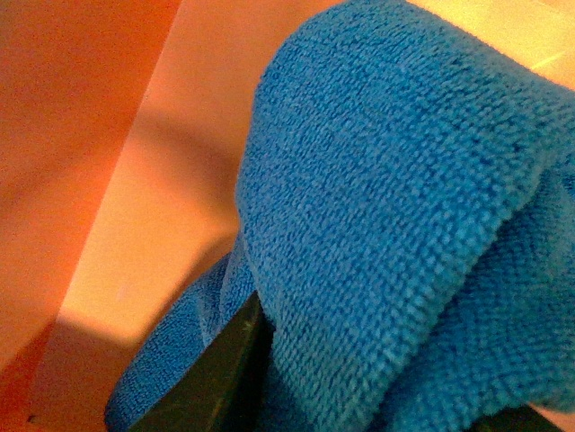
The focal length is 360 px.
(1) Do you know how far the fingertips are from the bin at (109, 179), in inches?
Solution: about 5.2 in
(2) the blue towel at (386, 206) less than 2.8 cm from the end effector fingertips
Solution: no
